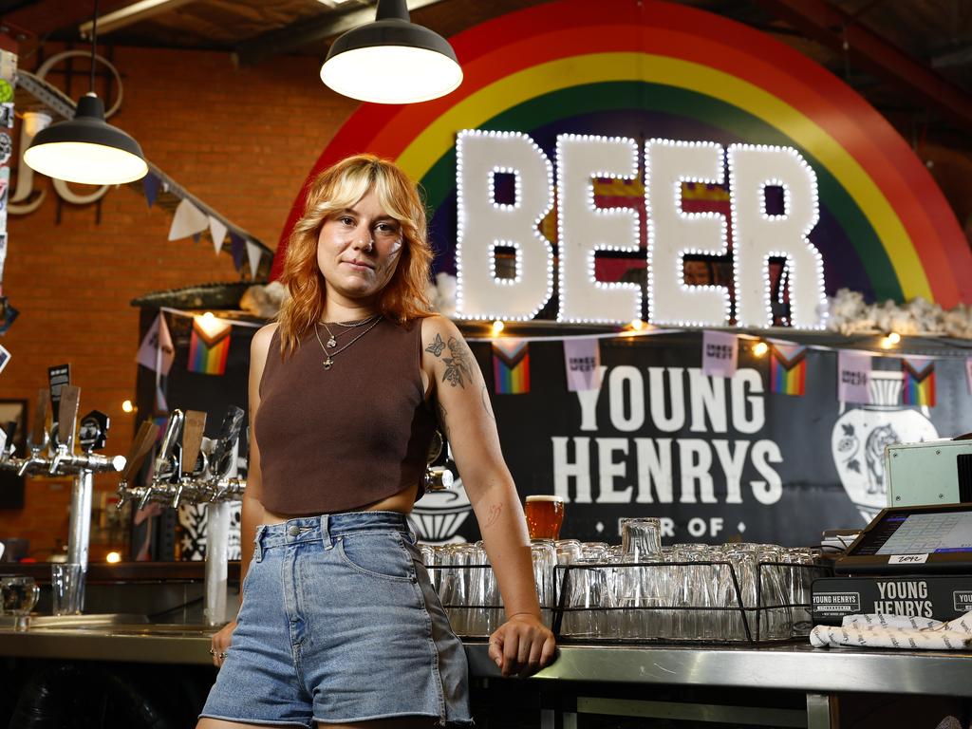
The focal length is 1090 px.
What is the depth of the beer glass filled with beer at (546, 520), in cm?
229.7
